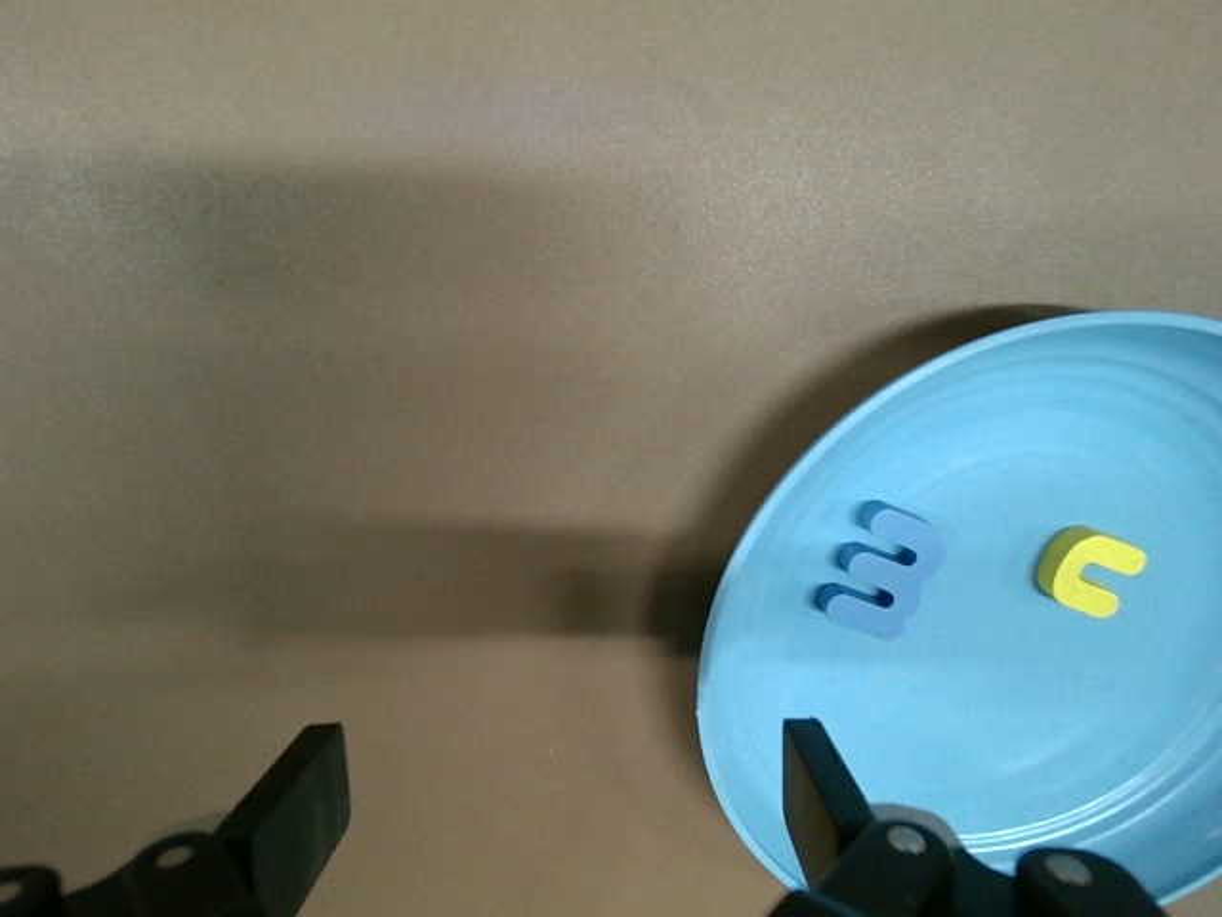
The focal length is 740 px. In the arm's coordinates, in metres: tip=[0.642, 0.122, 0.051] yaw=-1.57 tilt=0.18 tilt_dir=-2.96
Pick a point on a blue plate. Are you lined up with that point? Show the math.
Blue plate: at (995, 631)
Spot straight below the gripper: (569, 613)
Offset right in the image ≈ 0.128 m
Offset up in the image ≈ -0.010 m
Image right, in the arm's axes = (cos(yaw), sin(yaw)) = (cos(-1.57), sin(-1.57)) = (0.001, -1.000)
Image up, in the arm's axes = (-sin(yaw), cos(yaw)) = (1.000, 0.001)
Move = offset right * image right + offset up * image up = 0.128 * (0.001, -1.000) + (-0.010) * (1.000, 0.001) = (-0.010, -0.128) m
Goal = tip + move = (0.642, 0.122) + (-0.010, -0.128) = (0.632, -0.006) m
Distance to move = sqrt((-0.010)^2 + (-0.128)^2) = 0.128 m
Lined up (within 0.02 m)? 0.128 >= 0.02, so no
